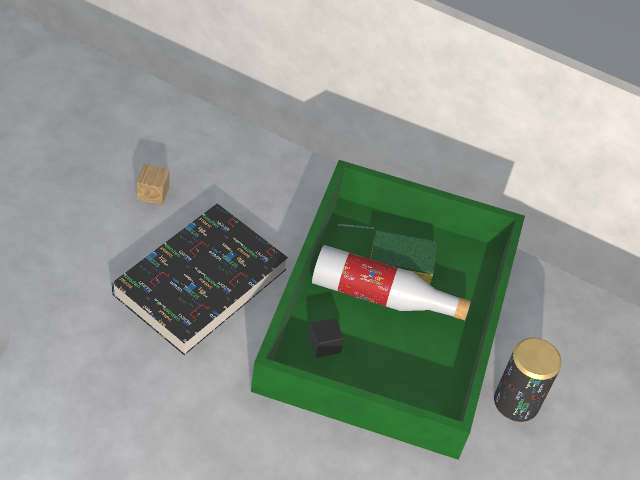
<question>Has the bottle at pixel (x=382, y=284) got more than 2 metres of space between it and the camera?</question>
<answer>No</answer>
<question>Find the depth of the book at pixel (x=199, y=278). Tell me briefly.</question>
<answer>1.62 metres.</answer>
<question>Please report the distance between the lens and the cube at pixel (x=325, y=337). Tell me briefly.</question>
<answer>Looks like 1.57 metres.</answer>
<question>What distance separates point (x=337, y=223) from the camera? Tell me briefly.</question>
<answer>Approximately 1.75 metres.</answer>
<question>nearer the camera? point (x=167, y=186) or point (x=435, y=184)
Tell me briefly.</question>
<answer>Point (x=167, y=186).</answer>
